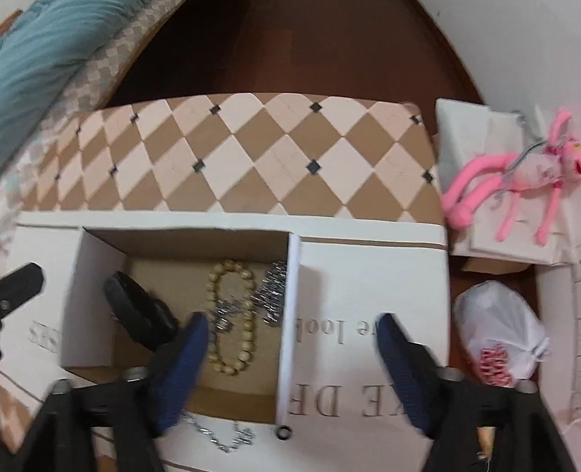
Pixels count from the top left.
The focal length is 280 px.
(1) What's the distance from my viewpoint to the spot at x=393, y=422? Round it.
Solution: 0.19 meters.
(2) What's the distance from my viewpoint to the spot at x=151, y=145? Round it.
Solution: 0.30 meters.
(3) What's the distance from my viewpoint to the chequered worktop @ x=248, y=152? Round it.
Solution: 0.29 meters.
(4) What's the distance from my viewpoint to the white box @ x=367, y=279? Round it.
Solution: 0.23 meters.
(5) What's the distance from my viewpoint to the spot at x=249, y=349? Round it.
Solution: 0.21 meters.
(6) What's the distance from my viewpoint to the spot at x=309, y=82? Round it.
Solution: 0.95 meters.
